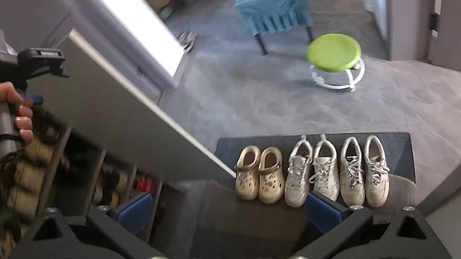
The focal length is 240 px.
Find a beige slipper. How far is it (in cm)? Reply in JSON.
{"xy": [271, 162], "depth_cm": 108.9}
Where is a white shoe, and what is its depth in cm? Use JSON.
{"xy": [296, 186], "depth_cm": 93.4}
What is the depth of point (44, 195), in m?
0.60
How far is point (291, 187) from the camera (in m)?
0.95
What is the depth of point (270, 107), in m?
1.31
